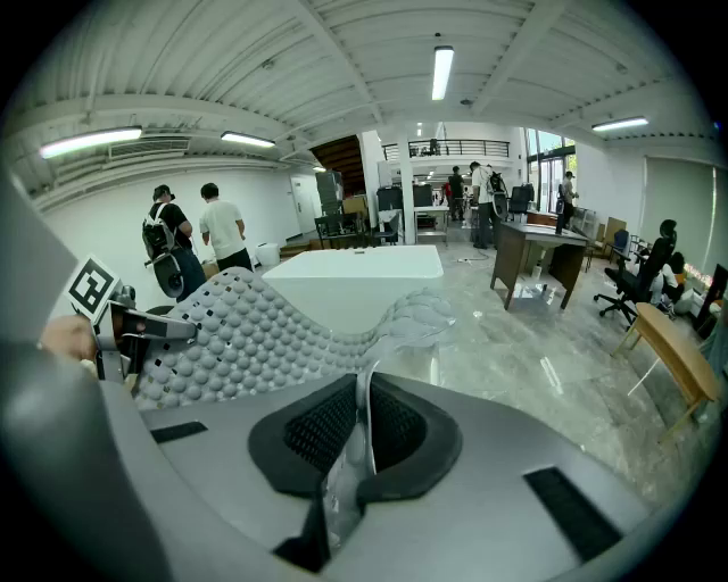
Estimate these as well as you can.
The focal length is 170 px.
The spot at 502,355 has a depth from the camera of 3.2 feet.
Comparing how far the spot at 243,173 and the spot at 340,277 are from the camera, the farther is the spot at 243,173.
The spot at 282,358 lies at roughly 0.9 feet from the camera.
